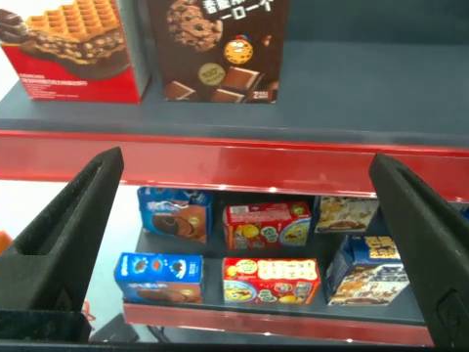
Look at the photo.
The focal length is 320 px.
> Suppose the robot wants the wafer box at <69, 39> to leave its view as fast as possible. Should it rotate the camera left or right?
right
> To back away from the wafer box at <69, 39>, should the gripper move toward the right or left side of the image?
right
